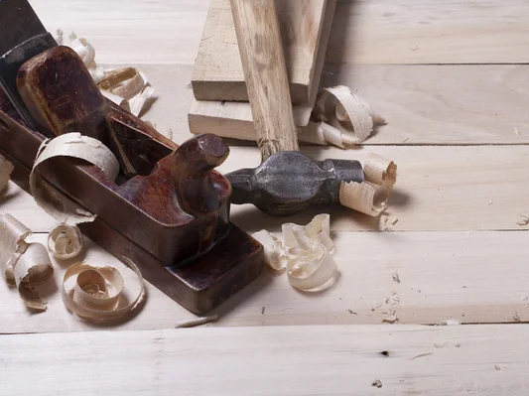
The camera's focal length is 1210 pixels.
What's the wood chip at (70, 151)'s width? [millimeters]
54 mm.
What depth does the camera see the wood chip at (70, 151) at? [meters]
0.812 m.
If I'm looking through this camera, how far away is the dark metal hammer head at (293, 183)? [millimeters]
863 mm.
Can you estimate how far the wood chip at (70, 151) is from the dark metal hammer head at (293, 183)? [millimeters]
158 mm.
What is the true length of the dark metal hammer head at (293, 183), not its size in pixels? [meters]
0.094 m.
